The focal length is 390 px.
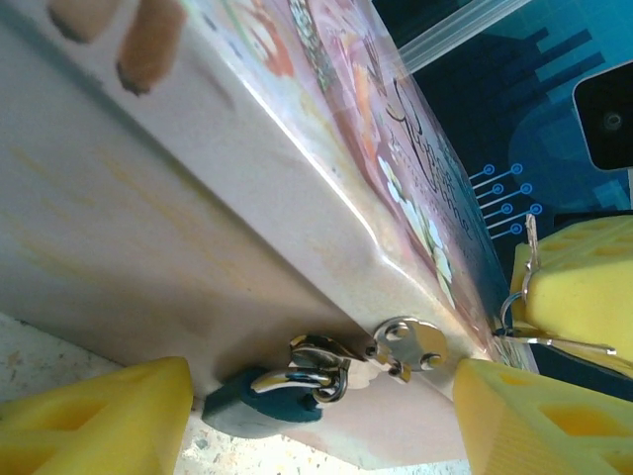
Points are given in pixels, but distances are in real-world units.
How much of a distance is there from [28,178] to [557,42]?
30.18 inches

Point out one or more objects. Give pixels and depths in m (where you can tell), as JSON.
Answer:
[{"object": "padlock", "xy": [259, 414], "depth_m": 0.098}, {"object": "key", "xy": [532, 244]}]

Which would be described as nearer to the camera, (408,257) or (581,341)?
(408,257)

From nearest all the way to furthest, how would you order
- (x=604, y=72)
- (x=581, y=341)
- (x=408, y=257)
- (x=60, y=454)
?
(x=60, y=454) → (x=408, y=257) → (x=581, y=341) → (x=604, y=72)

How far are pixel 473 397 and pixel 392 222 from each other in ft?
0.139

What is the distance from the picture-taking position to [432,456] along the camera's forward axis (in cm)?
15.4

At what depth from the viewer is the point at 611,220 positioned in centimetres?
14.7

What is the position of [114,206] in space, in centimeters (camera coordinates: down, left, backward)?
(-0.5, 3.6, -6.7)

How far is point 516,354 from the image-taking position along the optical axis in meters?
0.140

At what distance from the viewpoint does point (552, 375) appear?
60.2 cm

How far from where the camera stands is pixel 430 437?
0.139m

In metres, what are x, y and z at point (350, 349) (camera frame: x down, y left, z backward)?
(0.028, -0.008, -0.095)

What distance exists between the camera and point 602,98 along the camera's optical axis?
0.518 ft

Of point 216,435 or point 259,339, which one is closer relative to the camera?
point 259,339

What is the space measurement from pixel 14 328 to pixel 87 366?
0.064 ft

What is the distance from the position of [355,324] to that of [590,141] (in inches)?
5.88

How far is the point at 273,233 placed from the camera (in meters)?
0.070

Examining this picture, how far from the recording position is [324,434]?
14.5 centimetres
